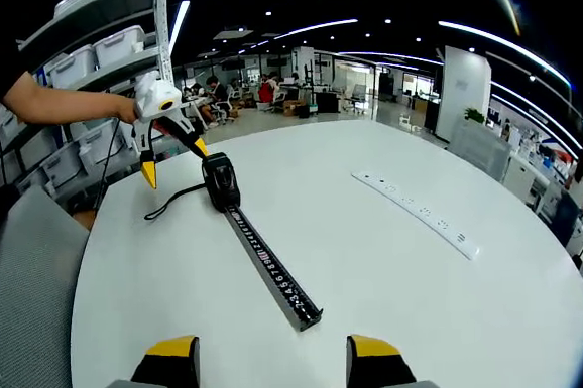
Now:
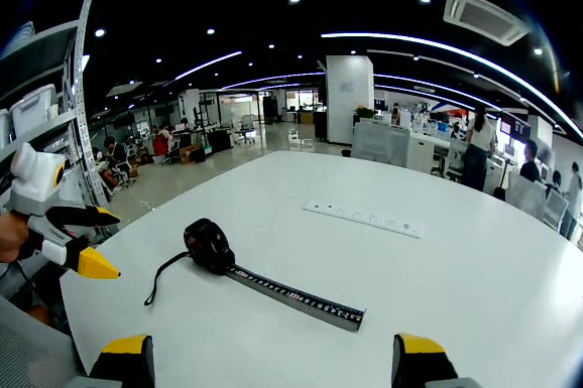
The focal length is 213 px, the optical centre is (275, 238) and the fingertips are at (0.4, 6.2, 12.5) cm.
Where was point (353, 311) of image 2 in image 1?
[309, 305]
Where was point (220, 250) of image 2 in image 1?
[222, 185]
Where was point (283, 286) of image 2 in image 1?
[262, 241]
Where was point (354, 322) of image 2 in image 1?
[301, 319]
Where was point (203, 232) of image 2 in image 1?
[211, 164]
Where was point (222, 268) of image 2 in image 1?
[223, 205]
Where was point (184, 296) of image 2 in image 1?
[181, 222]
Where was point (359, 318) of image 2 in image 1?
[311, 318]
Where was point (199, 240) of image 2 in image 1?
[207, 171]
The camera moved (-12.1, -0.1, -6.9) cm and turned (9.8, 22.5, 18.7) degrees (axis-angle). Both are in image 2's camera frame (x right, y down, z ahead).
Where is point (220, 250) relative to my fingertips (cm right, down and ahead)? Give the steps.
In image 1: (222, 185)
Lens distortion: small
With the camera's turn undone = (222, 185) rotated by (-9.8, -22.5, -18.7) degrees = (109, 254)
Shift in x = 109 − 220 = -111 px
Pixels from centre = 109 − 275 = -166 px
Depth = (focal length × move right − pixels from centre × move ahead) / shift = (213 × (-12.1) − (-166) × (-6.9)) / (-111) = (-2577.3 − 1145.4) / (-111) = -3722.7 / (-111) = 33.5 cm
Right of the camera ≈ -8.9 cm
Down from the camera ≈ 1.9 cm
From the fingertips = (right, down, depth) − fingertips = (-8.9, 1.9, 33.5) − (0.4, 6.2, 12.5) = (-9.3, -4.3, 21.0) cm
Would closing now pinch that exact spot? no
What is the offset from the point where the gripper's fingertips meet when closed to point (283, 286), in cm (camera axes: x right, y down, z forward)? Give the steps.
In image 1: (262, 241)
Lens distortion: small
With the camera's turn undone = (262, 241) rotated by (-9.8, -22.5, -18.7) degrees = (180, 300)
Shift in x = 180 − 283 = -103 px
Pixels from centre = 180 − 275 = -95 px
Depth = (focal length × move right − pixels from centre × move ahead) / shift = (213 × (-12.1) − (-95) × (-6.9)) / (-103) = (-2577.3 − 655.5) / (-103) = -3232.8 / (-103) = 31.4 cm
Right of the camera ≈ 1.3 cm
Down from the camera ≈ 7.2 cm
From the fingertips = (right, down, depth) − fingertips = (1.3, 7.2, 31.4) − (0.4, 6.2, 12.5) = (0.9, 1.0, 18.9) cm
Would closing now pinch that exact spot? no
